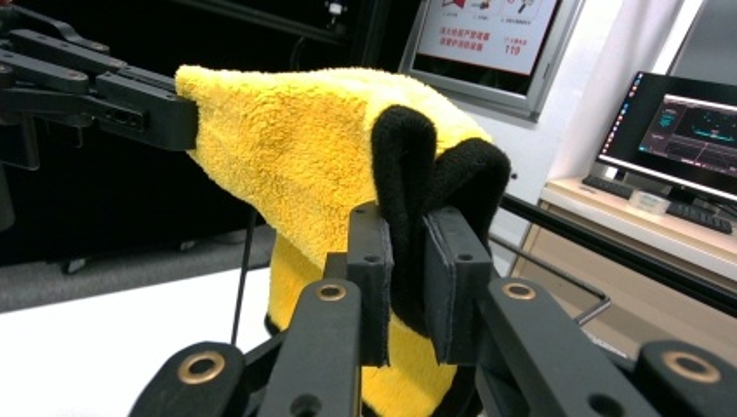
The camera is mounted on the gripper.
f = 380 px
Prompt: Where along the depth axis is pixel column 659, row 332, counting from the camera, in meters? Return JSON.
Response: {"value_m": 1.121}

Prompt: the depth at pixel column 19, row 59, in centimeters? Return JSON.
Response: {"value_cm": 14.7}

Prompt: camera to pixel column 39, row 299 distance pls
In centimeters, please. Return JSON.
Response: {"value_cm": 124.7}

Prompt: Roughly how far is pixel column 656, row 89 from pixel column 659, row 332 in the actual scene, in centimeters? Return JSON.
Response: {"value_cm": 88.7}

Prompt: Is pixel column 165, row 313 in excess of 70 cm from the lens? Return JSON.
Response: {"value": false}

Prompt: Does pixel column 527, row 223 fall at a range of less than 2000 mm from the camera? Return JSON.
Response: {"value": true}

